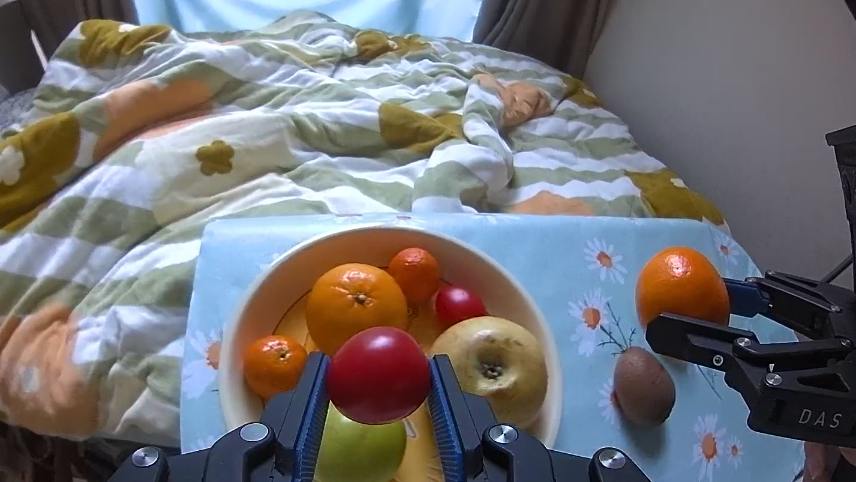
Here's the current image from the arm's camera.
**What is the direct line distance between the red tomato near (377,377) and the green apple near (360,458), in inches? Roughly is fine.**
3 in

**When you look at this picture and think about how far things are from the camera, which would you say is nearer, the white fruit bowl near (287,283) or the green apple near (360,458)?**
The green apple

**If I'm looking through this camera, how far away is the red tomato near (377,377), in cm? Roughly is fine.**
10 cm

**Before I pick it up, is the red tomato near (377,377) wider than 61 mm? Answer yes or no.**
No

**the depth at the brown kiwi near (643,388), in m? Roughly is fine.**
0.21 m

